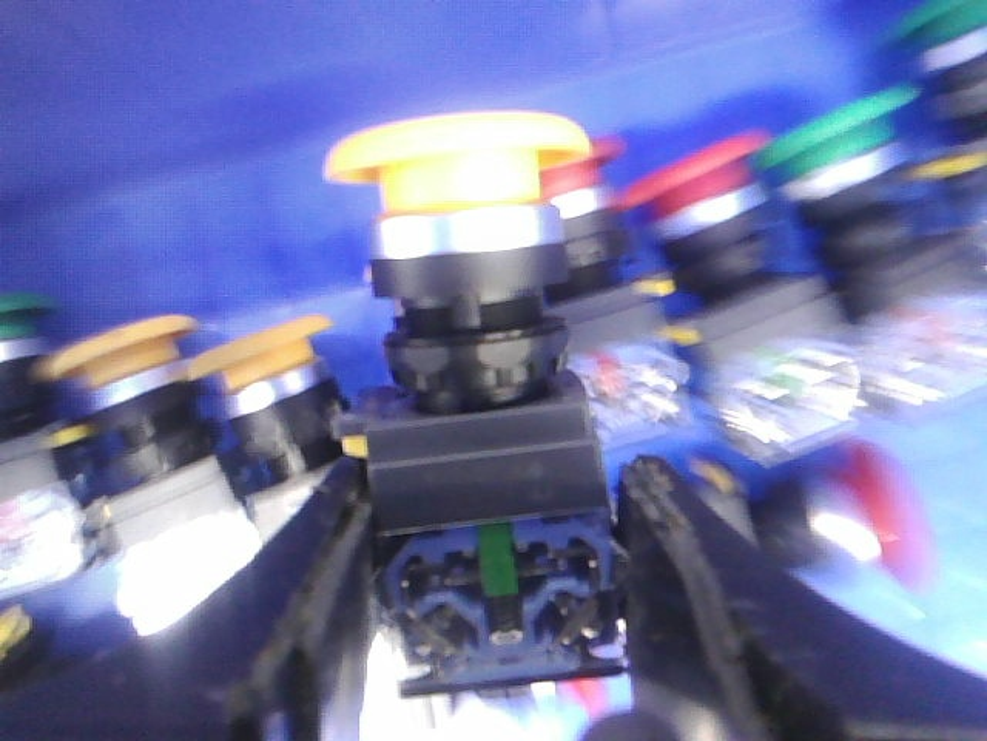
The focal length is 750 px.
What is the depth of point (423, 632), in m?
0.11
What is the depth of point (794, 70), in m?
0.23
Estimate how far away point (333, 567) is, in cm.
8.6
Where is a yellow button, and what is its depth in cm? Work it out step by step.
Location: (457, 161)
Edge pixels: (326, 177), (591, 147)
Apparent size = sqrt((591 - 326)^2 + (177 - 147)^2) = 267 px
Physical size ≈ 3.8 cm
Depth = focal length * physical size / apparent size = 750 * 3.8 / 267 = 10.7 cm
